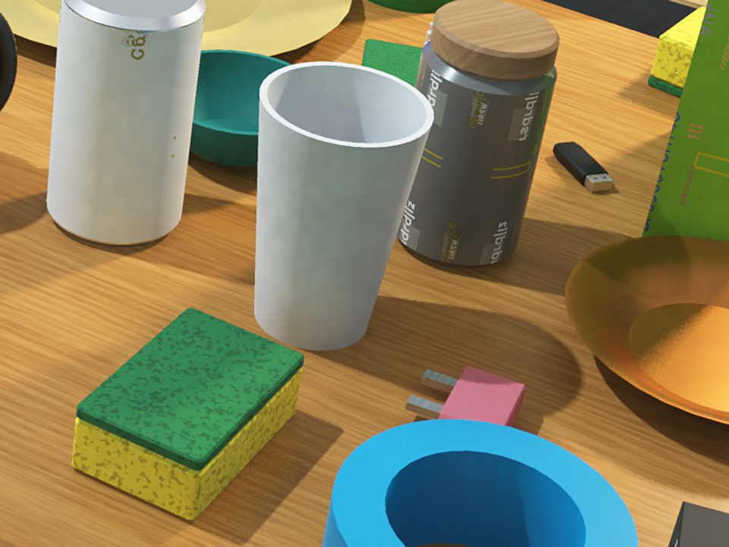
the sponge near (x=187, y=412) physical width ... 6.4 cm
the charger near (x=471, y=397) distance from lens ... 78.9 cm
